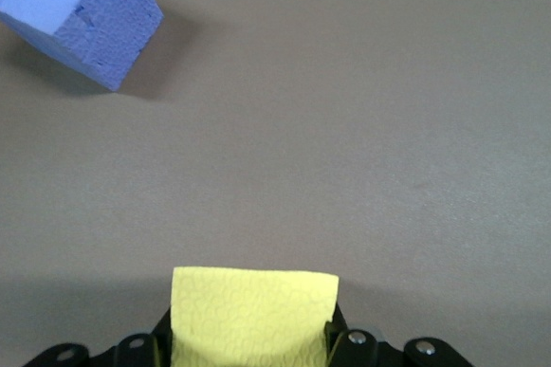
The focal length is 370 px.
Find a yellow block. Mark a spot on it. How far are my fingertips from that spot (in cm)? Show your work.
Where the fingertips would meet: pixel (256, 302), depth ≈ 16.4 cm
Yellow block: pixel (247, 326), depth ≈ 12.0 cm
Ahead = object depth - fingertip depth = 12.0 - 16.4 = -4.4 cm
Right of the fingertips ≈ 0.0 cm
Down from the fingertips ≈ -0.8 cm
Total distance = √(ahead² + right² + down²) = √((-4.4)² + 0.0² + (-0.8)²) = 4.5 cm
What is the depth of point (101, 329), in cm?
19.6
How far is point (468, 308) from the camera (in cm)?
18.9
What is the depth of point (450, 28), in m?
0.223
